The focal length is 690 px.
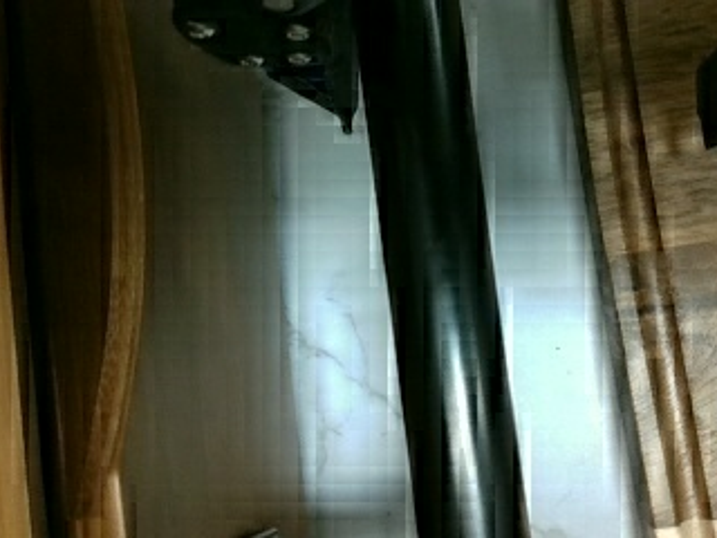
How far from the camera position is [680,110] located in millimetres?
187

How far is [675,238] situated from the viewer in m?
0.186

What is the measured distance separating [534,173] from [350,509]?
11.7 cm

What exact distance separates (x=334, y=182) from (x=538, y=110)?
66 millimetres

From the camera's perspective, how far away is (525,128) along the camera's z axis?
0.675 feet

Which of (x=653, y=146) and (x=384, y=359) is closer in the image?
(x=653, y=146)

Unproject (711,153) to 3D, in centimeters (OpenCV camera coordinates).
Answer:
(9.6, -3.1, 18.5)

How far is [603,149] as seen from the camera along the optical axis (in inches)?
7.50

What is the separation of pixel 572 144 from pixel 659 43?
0.116 feet

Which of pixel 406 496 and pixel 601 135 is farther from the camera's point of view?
pixel 406 496

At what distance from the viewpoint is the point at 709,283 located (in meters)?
0.184

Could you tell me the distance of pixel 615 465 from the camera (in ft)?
0.652

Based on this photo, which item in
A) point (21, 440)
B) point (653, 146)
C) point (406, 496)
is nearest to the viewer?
point (21, 440)

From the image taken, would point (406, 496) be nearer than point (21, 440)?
No

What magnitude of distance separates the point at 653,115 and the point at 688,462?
0.095m

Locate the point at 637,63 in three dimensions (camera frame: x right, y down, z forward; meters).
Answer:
(0.078, -0.057, 0.190)

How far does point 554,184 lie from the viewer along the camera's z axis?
0.204 metres

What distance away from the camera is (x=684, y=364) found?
0.184 m

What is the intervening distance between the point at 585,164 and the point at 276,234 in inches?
3.78

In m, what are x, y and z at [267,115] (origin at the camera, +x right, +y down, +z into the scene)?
(-0.029, -0.049, 0.221)

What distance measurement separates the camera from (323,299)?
218mm

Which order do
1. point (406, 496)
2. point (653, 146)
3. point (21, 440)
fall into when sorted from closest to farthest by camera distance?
point (21, 440), point (653, 146), point (406, 496)

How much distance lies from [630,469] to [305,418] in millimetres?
98
